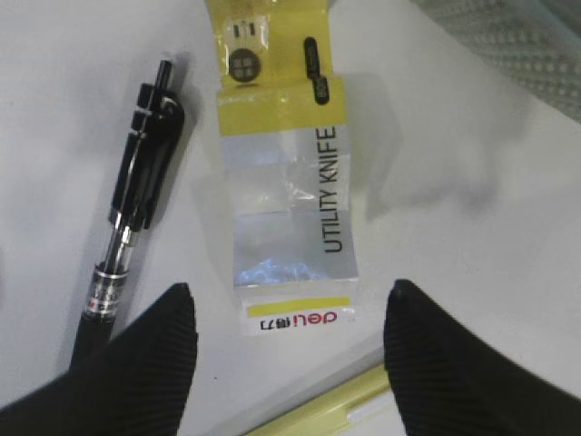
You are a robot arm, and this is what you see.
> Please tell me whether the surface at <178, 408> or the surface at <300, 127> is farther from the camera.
the surface at <300, 127>
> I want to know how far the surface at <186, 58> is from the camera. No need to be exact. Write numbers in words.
six inches
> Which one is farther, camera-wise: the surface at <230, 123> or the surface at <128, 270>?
the surface at <128, 270>
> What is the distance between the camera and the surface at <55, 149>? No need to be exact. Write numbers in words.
six inches
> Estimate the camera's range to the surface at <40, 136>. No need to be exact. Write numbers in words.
six inches
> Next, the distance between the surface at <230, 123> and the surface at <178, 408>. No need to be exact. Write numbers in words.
three inches
